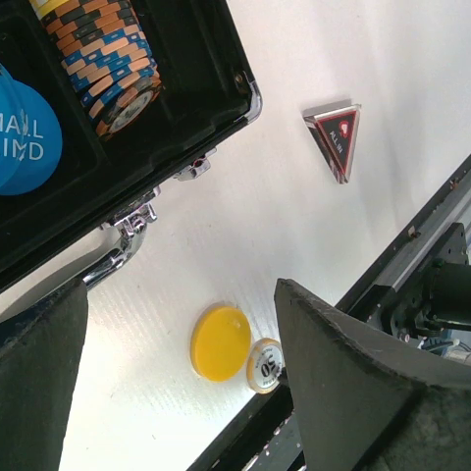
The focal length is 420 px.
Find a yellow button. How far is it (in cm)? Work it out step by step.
Location: (219, 347)
Opposite edges: (214, 381), (226, 306)
Span in the image = sqrt((226 - 214)^2 + (381 - 306)^2) = 76 px
Physical span ≈ 4.9 cm
Distance = focal length * physical span / span in the image = 420 * 4.9 / 76 = 27.1 cm
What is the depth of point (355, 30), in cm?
35.9
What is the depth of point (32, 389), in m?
0.09
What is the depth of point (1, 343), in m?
0.09
